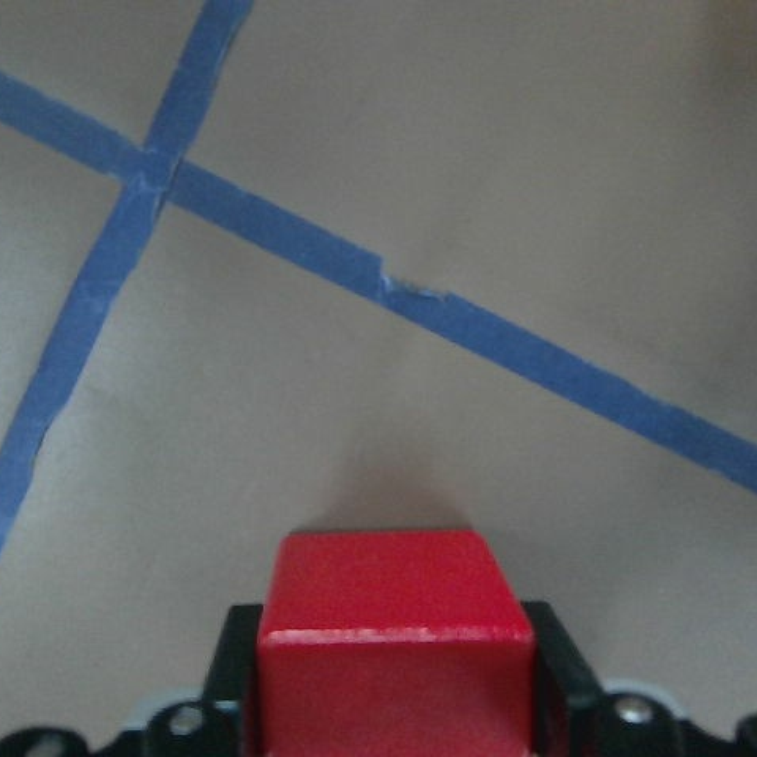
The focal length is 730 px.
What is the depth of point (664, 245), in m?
0.164
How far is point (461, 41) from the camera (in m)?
0.158
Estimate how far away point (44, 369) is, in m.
0.170
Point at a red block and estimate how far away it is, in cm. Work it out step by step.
Position in the image: (398, 645)
Endpoints: (259, 643), (533, 643)
Size in the image = 533 − 259 = 274 px
Physical size ≈ 4.9 cm
Depth = focal length × physical size ÷ size in the image = 730 × 4.9 ÷ 274 = 13.1 cm
